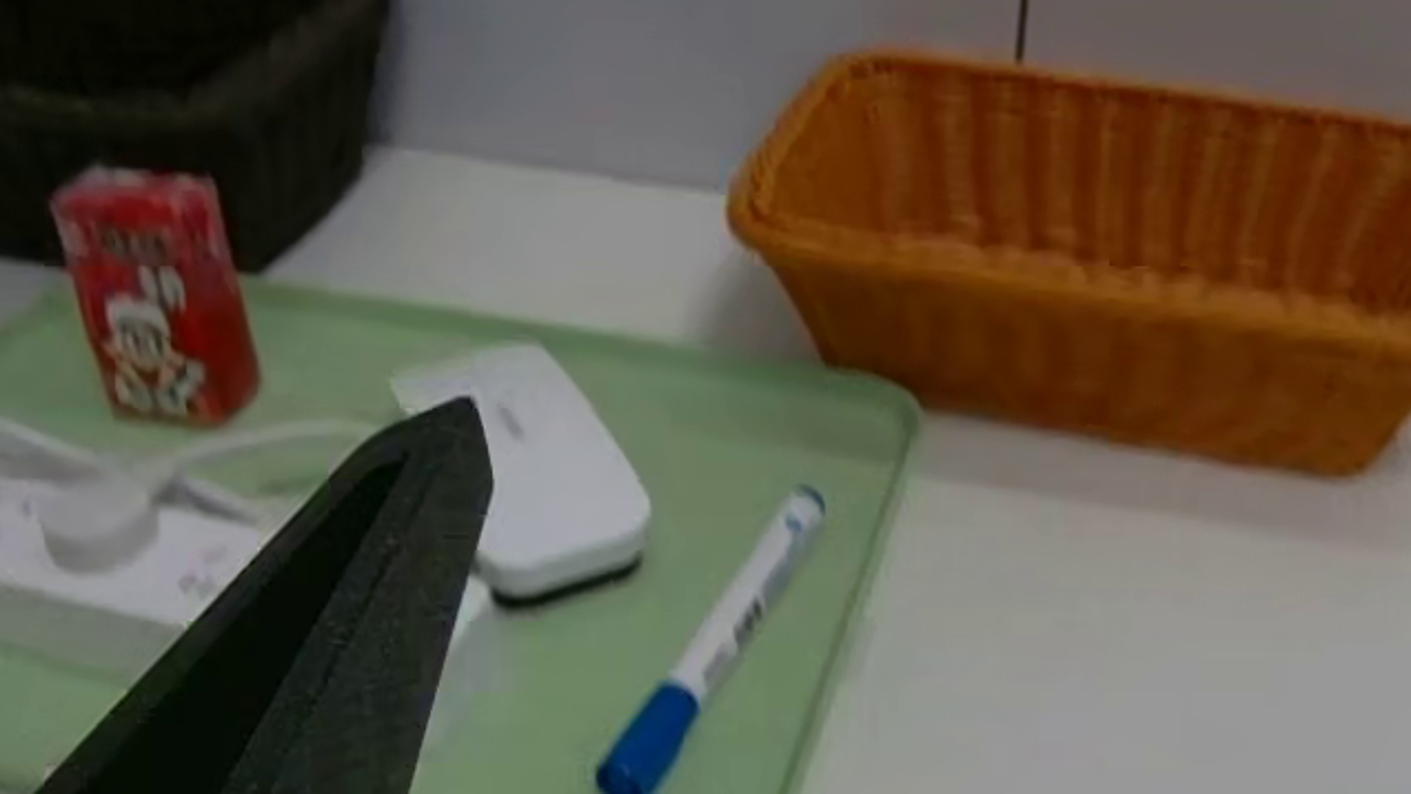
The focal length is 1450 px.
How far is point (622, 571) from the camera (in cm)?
48.9
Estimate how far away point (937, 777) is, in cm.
43.0
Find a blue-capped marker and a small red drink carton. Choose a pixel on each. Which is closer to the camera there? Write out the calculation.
Blue-capped marker: pixel (644, 748), depth ≈ 41.1 cm
Small red drink carton: pixel (143, 227), depth ≈ 49.9 cm
Depths: 41.1 < 49.9
Answer: blue-capped marker
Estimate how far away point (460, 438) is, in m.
0.112
